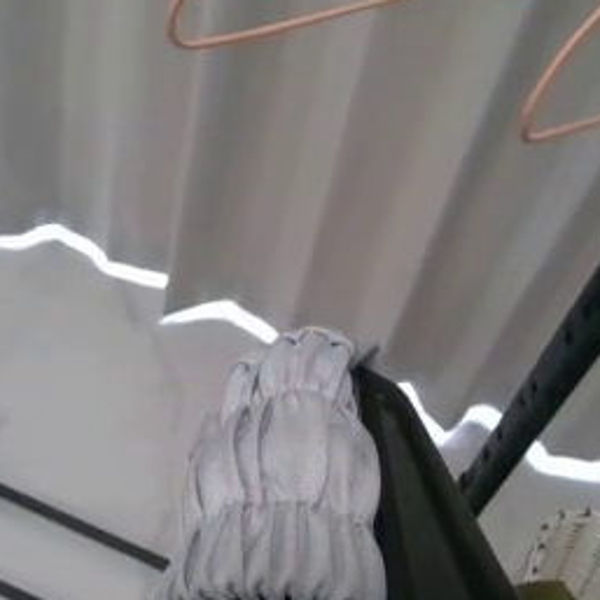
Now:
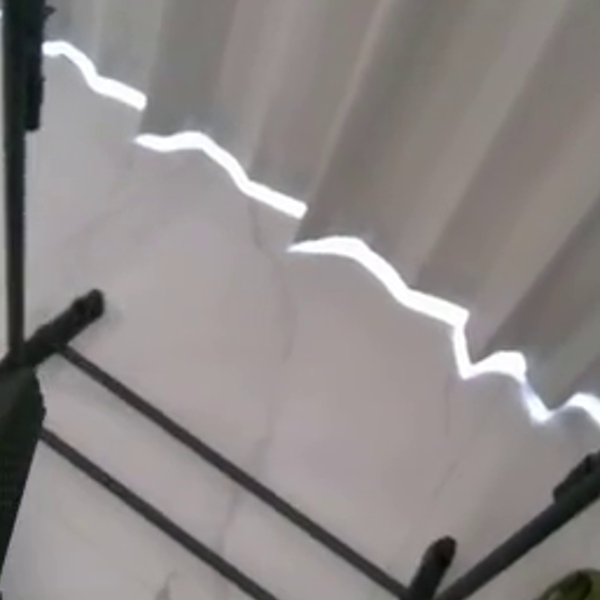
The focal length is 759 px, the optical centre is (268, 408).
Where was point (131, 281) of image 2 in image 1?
[7, 381]
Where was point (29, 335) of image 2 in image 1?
out of view
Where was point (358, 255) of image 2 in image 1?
[230, 316]
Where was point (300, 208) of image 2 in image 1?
[163, 280]
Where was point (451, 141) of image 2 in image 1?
[294, 190]
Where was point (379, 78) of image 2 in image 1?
[212, 143]
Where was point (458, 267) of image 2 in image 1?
[328, 310]
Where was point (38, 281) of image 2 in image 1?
out of view
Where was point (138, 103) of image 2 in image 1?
out of view
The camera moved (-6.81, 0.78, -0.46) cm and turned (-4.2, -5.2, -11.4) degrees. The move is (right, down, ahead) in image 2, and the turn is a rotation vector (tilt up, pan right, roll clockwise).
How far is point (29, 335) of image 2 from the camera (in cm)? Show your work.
In image 1: out of view, so can't triangulate
Estimated depth ≈ 127.2 cm
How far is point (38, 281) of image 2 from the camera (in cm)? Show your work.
In image 1: out of view, so can't triangulate
Estimated depth ≈ 133.7 cm
